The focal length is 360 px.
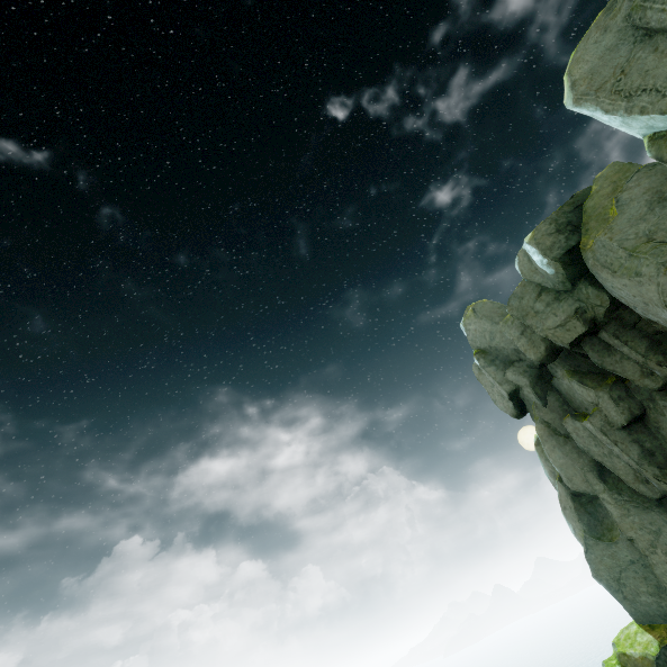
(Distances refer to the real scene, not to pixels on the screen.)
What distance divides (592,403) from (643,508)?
368 centimetres

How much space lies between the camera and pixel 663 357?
10.2 metres

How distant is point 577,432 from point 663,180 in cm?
895

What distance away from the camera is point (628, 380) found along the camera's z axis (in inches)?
470

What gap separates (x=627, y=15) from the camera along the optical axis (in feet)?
23.3

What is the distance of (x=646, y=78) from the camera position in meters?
6.73

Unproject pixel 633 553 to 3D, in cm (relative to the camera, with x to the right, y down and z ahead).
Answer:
(1084, 758, 1246)

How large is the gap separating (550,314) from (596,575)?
1006 centimetres

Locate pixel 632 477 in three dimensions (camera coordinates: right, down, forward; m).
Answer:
(10.51, 4.81, 12.07)

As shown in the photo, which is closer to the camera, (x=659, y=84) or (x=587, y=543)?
(x=659, y=84)

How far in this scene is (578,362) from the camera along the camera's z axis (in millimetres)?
13279

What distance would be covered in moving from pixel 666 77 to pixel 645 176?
11.1 feet

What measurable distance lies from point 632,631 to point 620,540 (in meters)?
3.32

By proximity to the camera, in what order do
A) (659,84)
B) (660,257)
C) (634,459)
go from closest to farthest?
1. (659,84)
2. (660,257)
3. (634,459)

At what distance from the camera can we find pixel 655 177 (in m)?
8.91

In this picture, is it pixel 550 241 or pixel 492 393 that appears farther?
pixel 492 393

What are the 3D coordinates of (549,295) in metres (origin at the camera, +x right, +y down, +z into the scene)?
(8.03, -1.36, 12.45)

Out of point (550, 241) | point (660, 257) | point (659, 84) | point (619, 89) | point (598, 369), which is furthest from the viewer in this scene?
point (598, 369)

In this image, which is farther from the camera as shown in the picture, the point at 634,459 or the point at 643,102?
the point at 634,459

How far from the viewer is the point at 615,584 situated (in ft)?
43.3

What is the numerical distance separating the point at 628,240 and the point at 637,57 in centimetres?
387

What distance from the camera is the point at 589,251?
9.78 meters

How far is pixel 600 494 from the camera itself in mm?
13081
